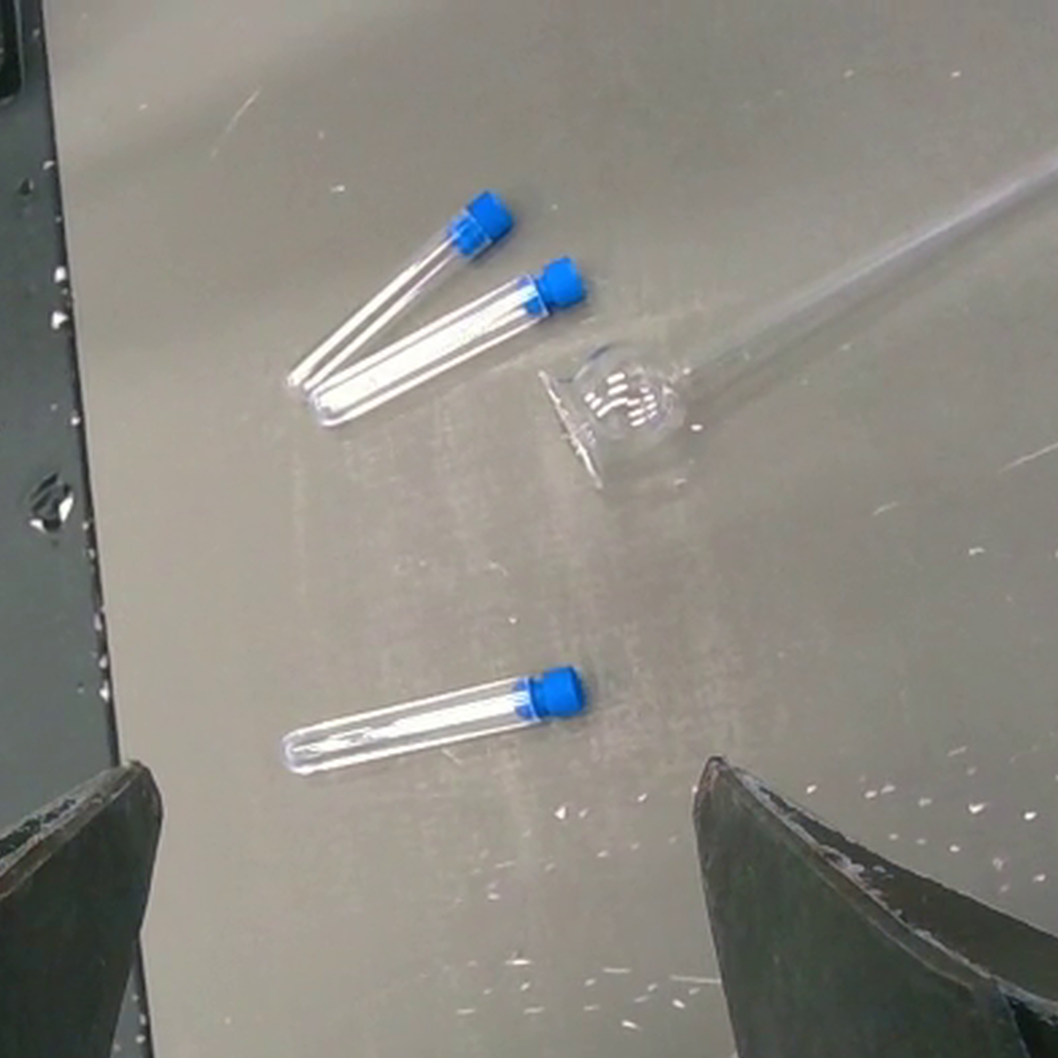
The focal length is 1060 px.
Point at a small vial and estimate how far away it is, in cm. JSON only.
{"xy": [515, 308], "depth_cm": 30.5}
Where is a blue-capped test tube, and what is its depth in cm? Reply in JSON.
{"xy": [515, 701], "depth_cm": 28.5}
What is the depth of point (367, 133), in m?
0.335
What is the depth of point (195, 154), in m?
0.354
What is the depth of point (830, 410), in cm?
27.9
